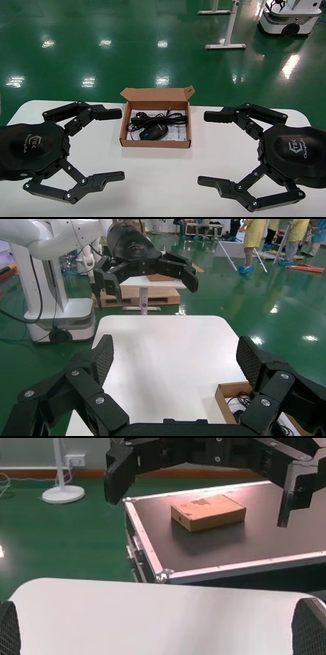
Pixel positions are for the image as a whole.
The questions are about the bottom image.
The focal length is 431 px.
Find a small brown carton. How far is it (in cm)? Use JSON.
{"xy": [207, 512], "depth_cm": 160.3}
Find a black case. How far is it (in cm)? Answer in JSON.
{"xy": [320, 536], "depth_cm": 150.7}
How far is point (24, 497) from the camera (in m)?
3.36
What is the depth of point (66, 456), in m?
3.51
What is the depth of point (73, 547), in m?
2.69
